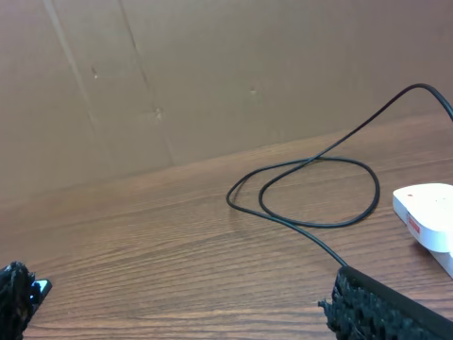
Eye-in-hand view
Say whether the socket at (440, 222) is less than 600 millimeters from the pincer tips.
=> Yep
